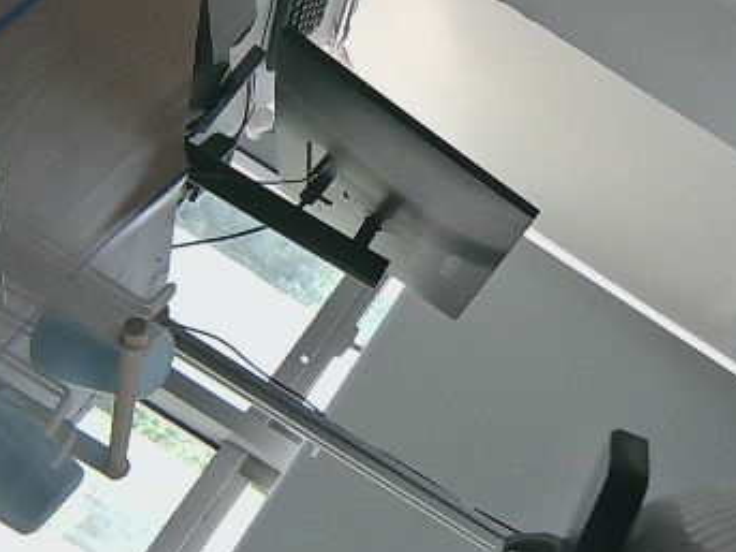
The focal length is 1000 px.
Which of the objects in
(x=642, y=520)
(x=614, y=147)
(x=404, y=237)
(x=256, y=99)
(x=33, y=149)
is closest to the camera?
(x=642, y=520)

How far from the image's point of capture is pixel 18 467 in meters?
0.699

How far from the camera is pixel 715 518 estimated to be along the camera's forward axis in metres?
0.206

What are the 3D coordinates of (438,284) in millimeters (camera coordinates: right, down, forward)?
(93, 11, 1313)

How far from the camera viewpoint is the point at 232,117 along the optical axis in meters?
1.476

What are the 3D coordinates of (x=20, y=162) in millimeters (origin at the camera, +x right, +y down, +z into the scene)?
(-250, -83, 758)

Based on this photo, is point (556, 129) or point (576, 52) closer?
point (576, 52)

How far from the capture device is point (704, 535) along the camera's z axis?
19.8 centimetres

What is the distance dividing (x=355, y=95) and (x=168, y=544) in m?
1.909

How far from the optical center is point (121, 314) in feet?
2.015

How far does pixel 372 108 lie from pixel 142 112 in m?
0.225

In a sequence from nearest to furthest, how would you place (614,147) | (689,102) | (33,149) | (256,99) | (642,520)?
(642,520) < (33,149) < (256,99) < (689,102) < (614,147)

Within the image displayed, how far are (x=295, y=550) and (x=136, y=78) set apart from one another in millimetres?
1807

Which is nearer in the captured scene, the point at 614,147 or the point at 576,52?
the point at 576,52

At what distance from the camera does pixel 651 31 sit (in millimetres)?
2337

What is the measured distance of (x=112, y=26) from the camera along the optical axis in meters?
0.752

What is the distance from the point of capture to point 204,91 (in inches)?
47.45

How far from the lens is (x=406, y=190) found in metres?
1.103

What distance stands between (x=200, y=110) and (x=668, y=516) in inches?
42.55

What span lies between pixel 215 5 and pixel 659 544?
88.0 centimetres

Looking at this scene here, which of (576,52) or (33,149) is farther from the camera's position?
(576,52)

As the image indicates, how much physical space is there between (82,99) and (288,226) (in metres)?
0.461

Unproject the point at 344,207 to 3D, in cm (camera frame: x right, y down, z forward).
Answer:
(-2.9, -8.8, 127.9)
